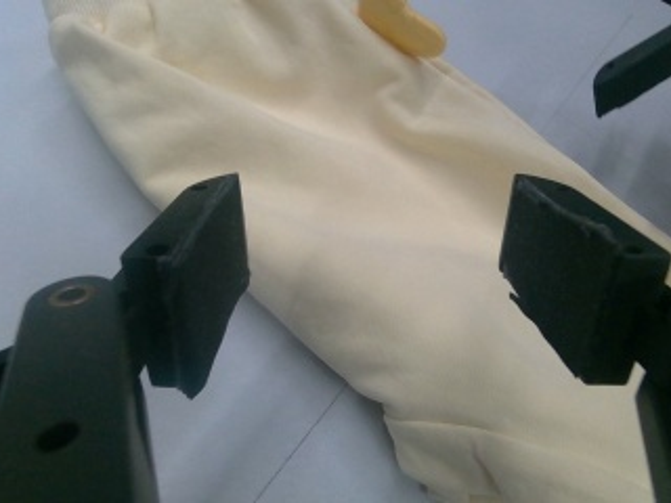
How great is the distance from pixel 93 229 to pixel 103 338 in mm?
128

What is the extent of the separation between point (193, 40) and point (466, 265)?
14.2cm

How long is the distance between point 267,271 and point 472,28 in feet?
0.824

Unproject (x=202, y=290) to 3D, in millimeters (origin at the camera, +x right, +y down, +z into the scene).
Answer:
(-25, 7, 87)

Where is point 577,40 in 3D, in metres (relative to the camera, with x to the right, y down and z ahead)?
(0.181, -0.158, 0.335)

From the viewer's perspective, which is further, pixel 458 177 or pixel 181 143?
pixel 458 177

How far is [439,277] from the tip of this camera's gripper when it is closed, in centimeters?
7.1

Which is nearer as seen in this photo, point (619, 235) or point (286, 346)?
point (619, 235)

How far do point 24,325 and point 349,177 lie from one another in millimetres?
138

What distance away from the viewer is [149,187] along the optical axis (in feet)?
0.556

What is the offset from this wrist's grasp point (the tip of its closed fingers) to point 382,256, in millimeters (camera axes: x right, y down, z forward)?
(11, 6, 62)

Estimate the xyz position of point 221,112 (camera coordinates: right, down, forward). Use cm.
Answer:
(-4.3, -5.3, 17.4)

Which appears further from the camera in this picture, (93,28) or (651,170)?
(651,170)

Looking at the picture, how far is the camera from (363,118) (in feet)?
0.678

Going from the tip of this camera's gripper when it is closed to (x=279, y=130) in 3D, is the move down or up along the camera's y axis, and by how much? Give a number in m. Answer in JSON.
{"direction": "up", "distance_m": 0.043}

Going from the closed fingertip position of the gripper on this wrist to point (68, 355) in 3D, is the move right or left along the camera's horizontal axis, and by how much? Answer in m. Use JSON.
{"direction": "left", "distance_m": 0.044}

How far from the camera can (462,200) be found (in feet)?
0.656

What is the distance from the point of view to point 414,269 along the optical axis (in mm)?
169

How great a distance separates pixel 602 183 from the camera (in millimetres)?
257

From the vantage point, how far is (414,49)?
20.0 centimetres

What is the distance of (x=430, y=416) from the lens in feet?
0.482

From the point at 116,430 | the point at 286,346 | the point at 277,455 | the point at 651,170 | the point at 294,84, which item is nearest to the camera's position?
the point at 116,430

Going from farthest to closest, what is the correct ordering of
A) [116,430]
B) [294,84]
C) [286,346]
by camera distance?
[294,84] → [286,346] → [116,430]

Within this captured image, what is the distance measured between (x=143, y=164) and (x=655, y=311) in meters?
0.162

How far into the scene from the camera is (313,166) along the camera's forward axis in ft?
0.607

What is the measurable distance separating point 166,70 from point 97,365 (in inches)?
5.55

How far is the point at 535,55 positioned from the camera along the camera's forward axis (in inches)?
12.28
